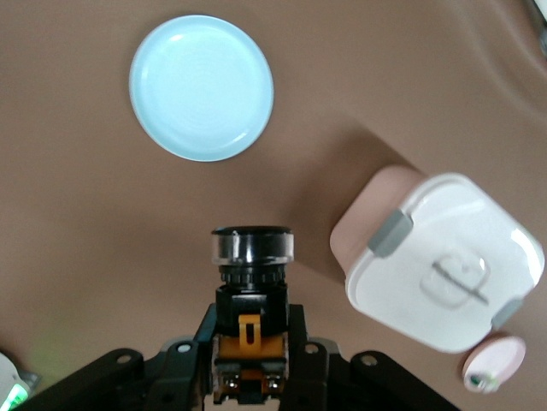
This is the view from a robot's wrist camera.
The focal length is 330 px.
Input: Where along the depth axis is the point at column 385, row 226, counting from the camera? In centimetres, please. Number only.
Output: 44.0
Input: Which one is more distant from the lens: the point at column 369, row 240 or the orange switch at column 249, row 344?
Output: point at column 369, row 240
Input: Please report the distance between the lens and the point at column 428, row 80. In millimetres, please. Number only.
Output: 528
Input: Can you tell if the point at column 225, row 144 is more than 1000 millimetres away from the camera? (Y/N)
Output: N
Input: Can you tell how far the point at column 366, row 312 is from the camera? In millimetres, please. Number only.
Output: 486
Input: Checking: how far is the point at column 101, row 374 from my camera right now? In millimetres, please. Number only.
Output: 101
